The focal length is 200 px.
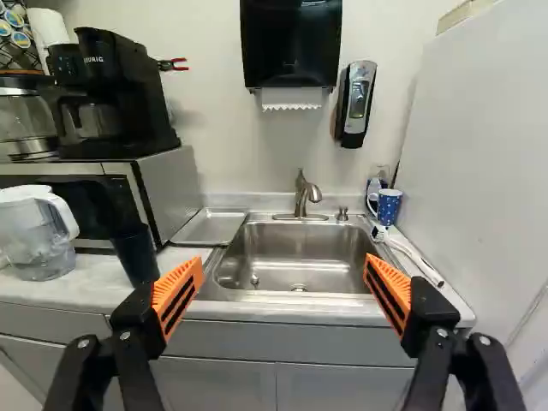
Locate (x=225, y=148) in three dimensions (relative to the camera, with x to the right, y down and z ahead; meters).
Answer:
(-0.245, -0.290, 0.879)

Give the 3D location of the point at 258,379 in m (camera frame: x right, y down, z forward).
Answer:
(-0.065, 0.447, 0.549)

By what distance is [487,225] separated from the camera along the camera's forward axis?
41.5 centimetres

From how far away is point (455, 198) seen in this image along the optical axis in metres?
0.511

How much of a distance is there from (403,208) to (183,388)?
924mm

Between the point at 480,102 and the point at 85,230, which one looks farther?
the point at 85,230

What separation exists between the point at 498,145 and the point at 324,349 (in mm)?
585

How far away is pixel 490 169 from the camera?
41.1 cm

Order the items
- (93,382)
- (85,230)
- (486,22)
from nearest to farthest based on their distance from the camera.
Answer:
1. (93,382)
2. (486,22)
3. (85,230)

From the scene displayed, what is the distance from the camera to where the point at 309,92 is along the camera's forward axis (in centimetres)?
61.1

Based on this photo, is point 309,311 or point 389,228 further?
point 389,228

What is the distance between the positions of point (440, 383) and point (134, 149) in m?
0.734

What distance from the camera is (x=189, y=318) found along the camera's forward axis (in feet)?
1.603

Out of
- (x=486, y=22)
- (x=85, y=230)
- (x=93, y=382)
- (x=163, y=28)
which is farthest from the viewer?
(x=163, y=28)

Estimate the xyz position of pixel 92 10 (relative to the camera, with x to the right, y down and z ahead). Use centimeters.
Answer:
(-67.8, -73.6, 67.9)

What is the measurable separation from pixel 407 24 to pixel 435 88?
26.3 cm

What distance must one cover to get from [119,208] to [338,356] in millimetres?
716

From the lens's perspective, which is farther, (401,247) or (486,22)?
(401,247)

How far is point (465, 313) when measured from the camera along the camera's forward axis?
446mm

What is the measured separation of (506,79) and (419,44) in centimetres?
43.2

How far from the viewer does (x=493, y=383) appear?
79 mm

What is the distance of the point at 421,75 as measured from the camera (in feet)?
2.159

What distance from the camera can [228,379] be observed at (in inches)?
21.90
